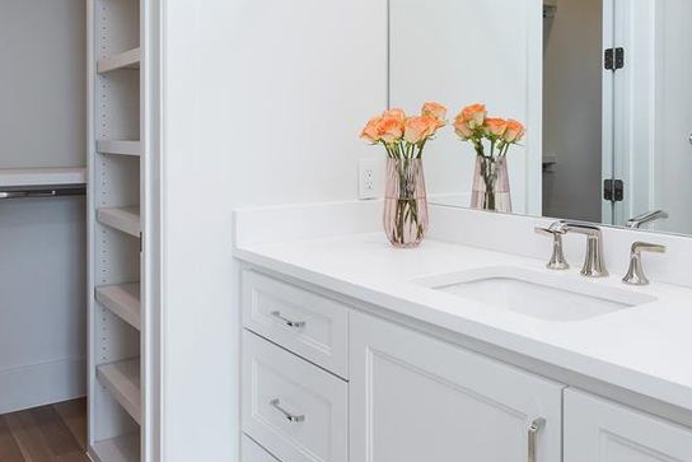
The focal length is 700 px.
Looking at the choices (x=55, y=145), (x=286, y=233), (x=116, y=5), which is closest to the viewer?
(x=286, y=233)

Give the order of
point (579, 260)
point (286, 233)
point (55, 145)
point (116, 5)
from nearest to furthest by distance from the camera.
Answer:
point (579, 260)
point (286, 233)
point (116, 5)
point (55, 145)

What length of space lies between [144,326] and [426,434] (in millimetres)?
857

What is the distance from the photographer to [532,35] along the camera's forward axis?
64.0 inches

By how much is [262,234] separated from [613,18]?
96cm

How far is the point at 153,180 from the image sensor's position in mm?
1676

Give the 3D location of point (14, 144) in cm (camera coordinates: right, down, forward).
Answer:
(-124, -33, 273)

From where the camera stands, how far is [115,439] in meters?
2.43

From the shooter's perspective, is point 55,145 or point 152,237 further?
point 55,145

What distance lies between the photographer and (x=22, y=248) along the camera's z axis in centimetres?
278

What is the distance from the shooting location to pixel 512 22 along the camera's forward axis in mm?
1684

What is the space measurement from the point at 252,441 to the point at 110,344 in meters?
0.85

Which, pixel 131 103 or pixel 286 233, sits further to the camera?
pixel 131 103

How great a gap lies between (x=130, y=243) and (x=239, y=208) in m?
0.84

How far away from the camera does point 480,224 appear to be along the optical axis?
173 cm

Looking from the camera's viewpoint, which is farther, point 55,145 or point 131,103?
point 55,145

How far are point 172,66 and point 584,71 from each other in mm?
939

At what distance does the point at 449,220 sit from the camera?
1824mm

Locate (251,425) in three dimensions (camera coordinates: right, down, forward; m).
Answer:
(-0.22, 0.46, 1.73)

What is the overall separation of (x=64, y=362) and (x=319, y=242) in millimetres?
1583

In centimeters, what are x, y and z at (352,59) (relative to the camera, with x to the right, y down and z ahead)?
(2, -48, 190)

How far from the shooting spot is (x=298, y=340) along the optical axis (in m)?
1.51

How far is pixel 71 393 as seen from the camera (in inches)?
115
